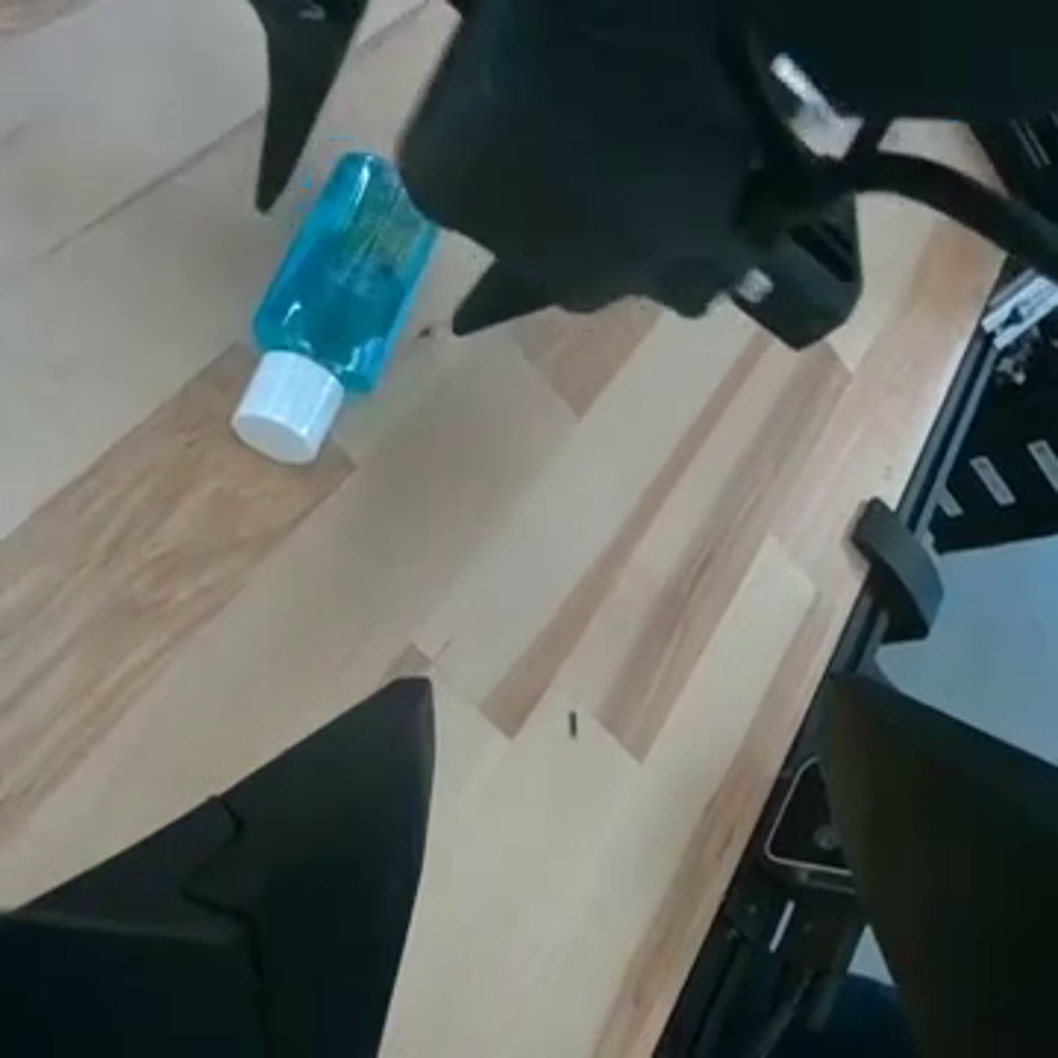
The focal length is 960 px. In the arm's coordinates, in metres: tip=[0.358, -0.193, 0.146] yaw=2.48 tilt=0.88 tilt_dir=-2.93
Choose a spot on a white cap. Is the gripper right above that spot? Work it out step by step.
White cap: pixel (295, 392)
Going straight down, the gripper lands at: (199, 761)
Gap right in the image ≈ 0.007 m
Gap up in the image ≈ 0.089 m
Image right, in the arm's axes = (cos(yaw), sin(yaw)) = (cos(2.48), sin(2.48)) = (-0.789, 0.614)
Image up, in the arm's axes = (-sin(yaw), cos(yaw)) = (-0.614, -0.789)
Move = gap right × image right + gap up × image up = 0.007 × (-0.789, 0.614) + 0.089 × (-0.614, -0.789) = (-0.060, -0.066) m
New position = tip + move = (0.358, -0.193) + (-0.060, -0.066) = (0.298, -0.259) m
Distance to move = √((-0.060)² + (-0.066)²) = 0.089 m
Lined up (within 0.02 m)? 0.089 ≥ 0.02, so no
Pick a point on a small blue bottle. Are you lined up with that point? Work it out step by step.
Small blue bottle: pixel (327, 321)
Going straight down, the gripper lands at: (199, 761)
Gap right in the image ≈ 0.014 m
Gap up in the image ≈ 0.112 m
Image right, in the arm's axes = (cos(yaw), sin(yaw)) = (cos(2.48), sin(2.48)) = (-0.789, 0.614)
Image up, in the arm's axes = (-sin(yaw), cos(yaw)) = (-0.614, -0.789)
Move = gap right × image right + gap up × image up = 0.014 × (-0.789, 0.614) + 0.112 × (-0.614, -0.789) = (-0.080, -0.080) m
New position = tip + move = (0.358, -0.193) + (-0.080, -0.080) = (0.278, -0.273) m
Distance to move = √((-0.080)² + (-0.080)²) = 0.113 m
Lined up (within 0.02 m)? 0.113 ≥ 0.02, so no
